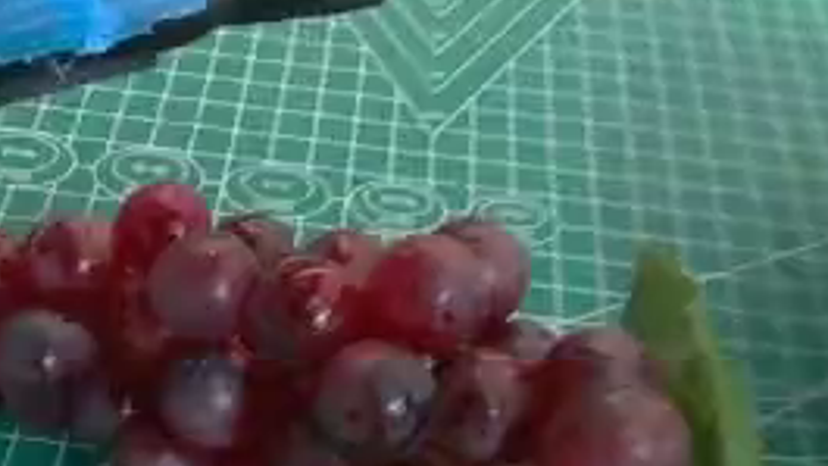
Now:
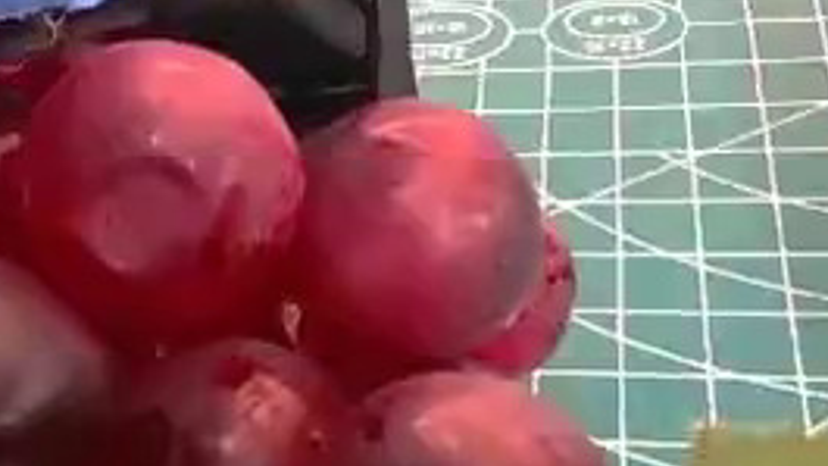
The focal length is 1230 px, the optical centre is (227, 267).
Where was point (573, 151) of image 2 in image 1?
hidden
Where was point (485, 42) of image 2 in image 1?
[428, 217]
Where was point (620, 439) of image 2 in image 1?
out of view
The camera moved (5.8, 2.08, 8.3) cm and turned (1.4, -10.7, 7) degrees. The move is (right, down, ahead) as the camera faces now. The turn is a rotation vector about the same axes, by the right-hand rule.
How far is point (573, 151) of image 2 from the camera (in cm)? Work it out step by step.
Same point in image 1: hidden, so can't triangulate
Depth ≈ 16.6 cm
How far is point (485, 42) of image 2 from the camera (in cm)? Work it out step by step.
Same point in image 1: (428, 217)
Lens distortion: small
Without the rotation = (428, 217) rotated by (-1.4, 10.7, -7) degrees = (667, 206)
Shift in x = 667 - 485 = 182 px
Pixels from centre = 667 - 227 = 440 px
Depth = (focal length * move right - pixels from centre * move ahead) / shift = (1230 * 5.8 - 440 * 8.3) / 182 = (7134 - 3652) / 182 = 3482 / 182 = 19.1 cm
